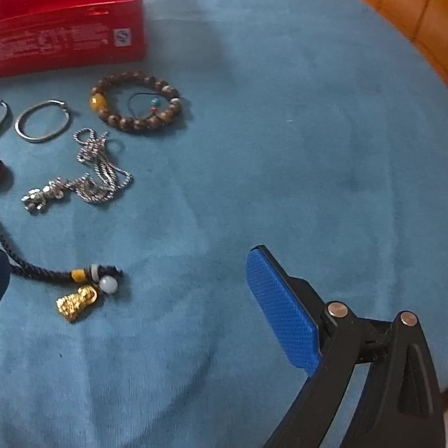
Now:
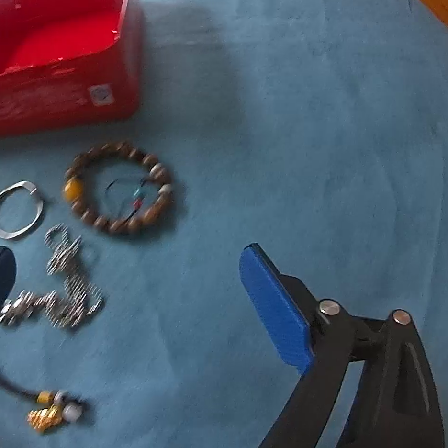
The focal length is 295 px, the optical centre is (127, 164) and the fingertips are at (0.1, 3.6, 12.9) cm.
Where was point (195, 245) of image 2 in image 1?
[203, 139]
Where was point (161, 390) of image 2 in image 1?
[193, 248]
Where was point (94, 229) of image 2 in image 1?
[118, 129]
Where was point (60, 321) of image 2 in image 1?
[93, 197]
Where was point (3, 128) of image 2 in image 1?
[26, 64]
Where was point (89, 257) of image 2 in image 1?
[115, 148]
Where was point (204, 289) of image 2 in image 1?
[215, 168]
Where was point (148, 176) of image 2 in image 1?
[161, 92]
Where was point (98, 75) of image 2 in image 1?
[123, 20]
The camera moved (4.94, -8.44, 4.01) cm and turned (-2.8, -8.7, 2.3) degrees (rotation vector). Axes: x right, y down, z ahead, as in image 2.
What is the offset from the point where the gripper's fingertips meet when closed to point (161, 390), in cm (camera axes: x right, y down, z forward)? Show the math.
Same point in image 1: (193, 248)
Lens distortion: too large to triangulate
Depth by eye ≈ 12.8 cm
Right of the camera ≈ 1.9 cm
Down from the camera ≈ 12.6 cm
From the fingertips = (right, down, depth) - fingertips = (1.9, 12.6, 12.8) - (0.1, 3.6, 12.9) = (1.8, 9.0, -0.1) cm
Between the fingers? no
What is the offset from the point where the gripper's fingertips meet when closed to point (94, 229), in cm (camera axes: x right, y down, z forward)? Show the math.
Same point in image 1: (118, 129)
Lens distortion: small
Without the rotation = (118, 129) rotated by (2.8, 8.7, -2.3) degrees = (161, 113)
Shift in y = 113 - 229 = -116 px
Pixels from centre = 113 - 164 = -51 px
Depth = (focal length × move down - pixels from centre × move ahead) / shift = (295 × (-8.44) - (-51) × 4.01) / (-116) = (-2489.8 - (-204.51)) / (-116) = -2285.29 / (-116) = 19.7 cm
Right of the camera = (x - centre x) × depth / focal length = (94 - 127) × 19.7 / 295 = -2.2 cm
Down from the camera = (y - centre y) × depth / focal length = (229 - 164) × 19.7 / 295 = 4.3 cm
From the fingertips = (right, down, depth) - fingertips = (-2.2, 4.3, 19.7) - (0.1, 3.6, 12.9) = (-2.3, 0.7, 6.8) cm
Between the fingers? no
